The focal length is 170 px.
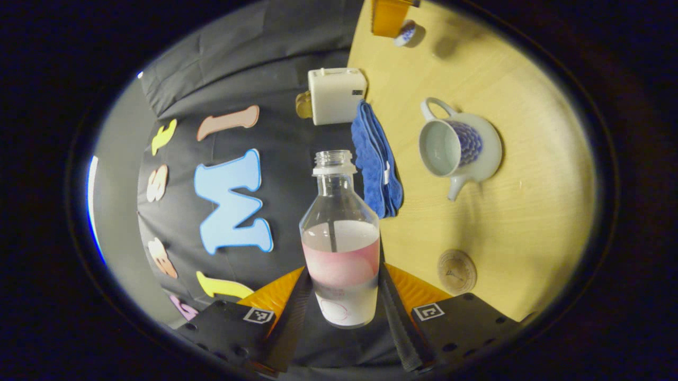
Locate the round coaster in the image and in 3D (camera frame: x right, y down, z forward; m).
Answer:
(456, 272), at (0.203, 0.158, 0.211)

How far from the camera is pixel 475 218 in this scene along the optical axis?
17.4 cm

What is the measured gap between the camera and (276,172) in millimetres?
487

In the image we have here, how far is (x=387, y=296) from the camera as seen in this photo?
0.298 ft

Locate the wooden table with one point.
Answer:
[529, 185]

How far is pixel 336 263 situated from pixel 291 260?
1.373 feet

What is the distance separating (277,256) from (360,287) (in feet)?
1.38

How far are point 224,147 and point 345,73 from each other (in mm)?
479

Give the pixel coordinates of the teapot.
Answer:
(456, 147)

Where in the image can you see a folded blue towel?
[377,159]

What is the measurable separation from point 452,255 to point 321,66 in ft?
2.28

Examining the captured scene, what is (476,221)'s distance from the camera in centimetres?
17.3

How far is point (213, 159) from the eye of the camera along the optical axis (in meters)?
0.47

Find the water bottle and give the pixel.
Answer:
[340,248]

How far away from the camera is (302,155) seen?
0.50 m

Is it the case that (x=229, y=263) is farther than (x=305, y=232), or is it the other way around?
(x=229, y=263)

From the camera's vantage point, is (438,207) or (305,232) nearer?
(305,232)

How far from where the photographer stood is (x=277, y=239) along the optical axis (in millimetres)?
459

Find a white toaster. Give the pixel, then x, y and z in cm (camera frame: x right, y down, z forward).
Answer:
(336, 95), at (-1.1, -30.3, 39.6)

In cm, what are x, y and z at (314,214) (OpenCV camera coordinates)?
(-1.7, 1.7, 11.1)

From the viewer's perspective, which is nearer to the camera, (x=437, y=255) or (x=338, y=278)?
(x=338, y=278)

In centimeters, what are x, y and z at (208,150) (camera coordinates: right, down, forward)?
(-49.0, -17.9, 47.2)
